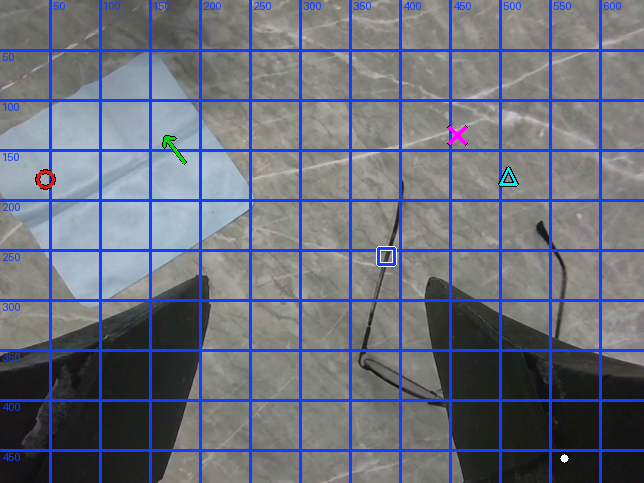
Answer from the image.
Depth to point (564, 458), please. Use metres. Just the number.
0.064
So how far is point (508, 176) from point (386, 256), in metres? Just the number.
0.128
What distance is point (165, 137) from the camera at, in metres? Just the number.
0.282
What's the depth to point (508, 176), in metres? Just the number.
0.324
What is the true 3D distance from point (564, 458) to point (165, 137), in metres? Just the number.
0.289
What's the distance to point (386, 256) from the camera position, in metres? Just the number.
0.291
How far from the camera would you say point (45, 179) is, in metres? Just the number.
0.269
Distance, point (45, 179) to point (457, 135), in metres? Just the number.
0.305
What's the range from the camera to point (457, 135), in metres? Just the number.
0.318
